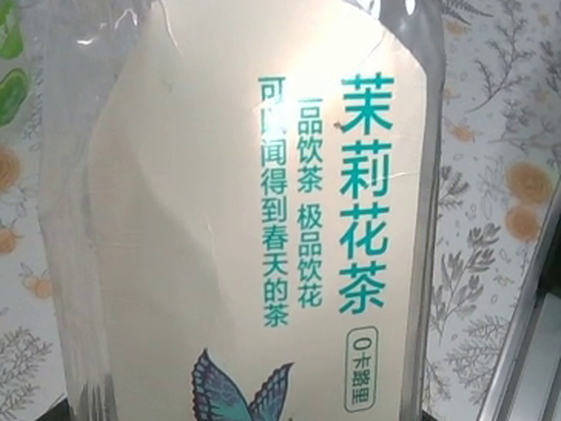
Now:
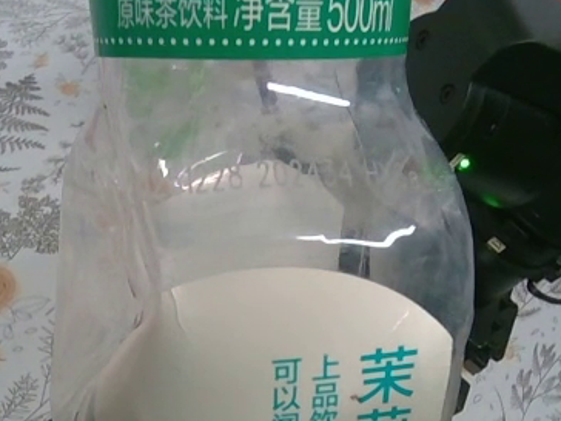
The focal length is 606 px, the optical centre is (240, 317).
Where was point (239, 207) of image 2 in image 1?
out of view
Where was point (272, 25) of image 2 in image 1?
out of view
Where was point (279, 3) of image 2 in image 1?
out of view
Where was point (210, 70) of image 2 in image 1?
out of view
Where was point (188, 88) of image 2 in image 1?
out of view
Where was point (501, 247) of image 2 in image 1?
hidden
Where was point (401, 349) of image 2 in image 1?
moved
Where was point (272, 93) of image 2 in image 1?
out of view
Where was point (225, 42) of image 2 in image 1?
out of view
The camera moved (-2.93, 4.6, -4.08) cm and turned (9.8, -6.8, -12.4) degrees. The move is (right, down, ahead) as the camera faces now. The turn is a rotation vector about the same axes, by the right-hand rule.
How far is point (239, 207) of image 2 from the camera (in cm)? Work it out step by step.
In image 1: out of view, so can't triangulate
Depth: about 6.6 cm
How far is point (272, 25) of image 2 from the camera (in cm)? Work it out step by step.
In image 1: out of view, so can't triangulate
Depth: about 6.5 cm
